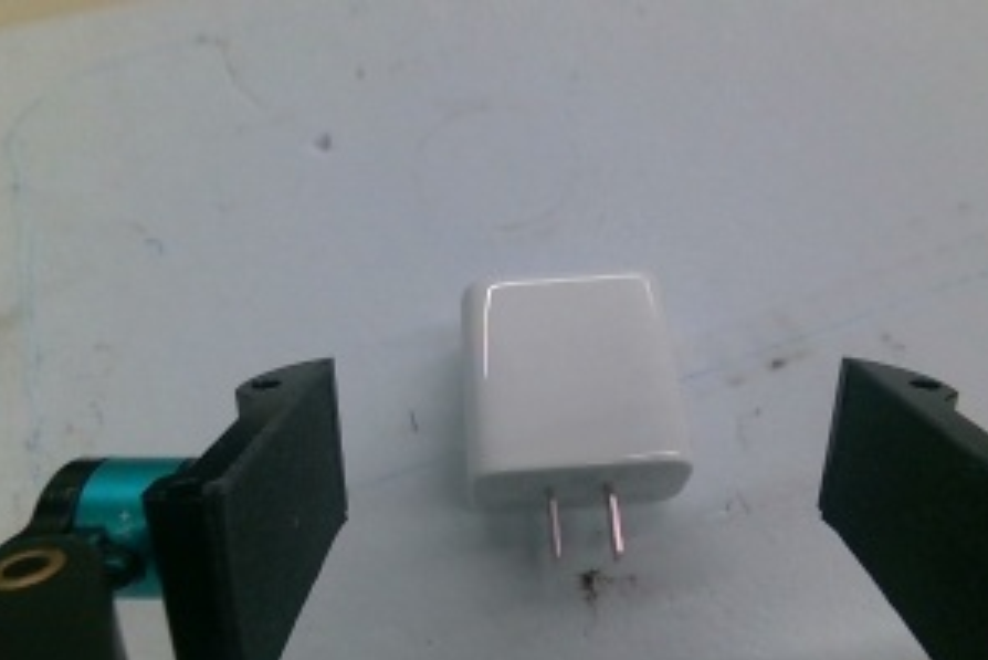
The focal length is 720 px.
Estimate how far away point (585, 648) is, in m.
0.155
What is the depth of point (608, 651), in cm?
15.4
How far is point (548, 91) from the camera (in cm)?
23.2
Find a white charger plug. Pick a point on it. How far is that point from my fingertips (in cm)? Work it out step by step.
Where the fingertips would meet: at (585, 411), depth ≈ 11.2 cm
White charger plug: at (575, 422), depth ≈ 14.8 cm
Ahead = object depth − fingertip depth = 14.8 − 11.2 = 3.6 cm
Right of the fingertips ≈ 0.1 cm
Down from the fingertips ≈ 0.3 cm
Total distance = √(ahead² + right² + down²) = √(3.6² + 0.1² + 0.3²) = 3.6 cm
